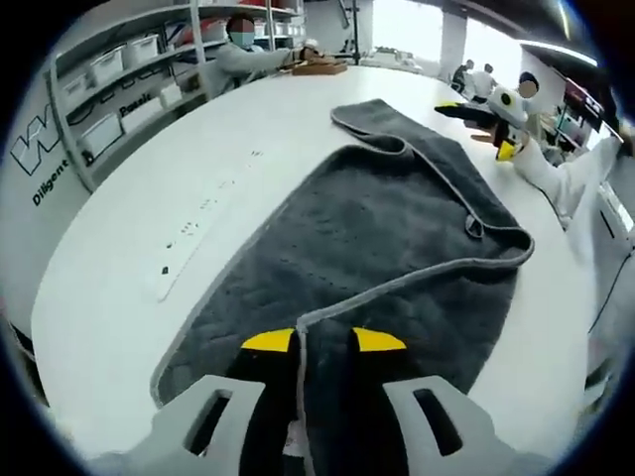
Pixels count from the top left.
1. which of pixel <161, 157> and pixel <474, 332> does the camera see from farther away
pixel <161, 157>
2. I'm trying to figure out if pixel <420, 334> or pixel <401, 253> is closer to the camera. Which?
pixel <420, 334>
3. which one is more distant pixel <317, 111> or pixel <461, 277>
pixel <317, 111>
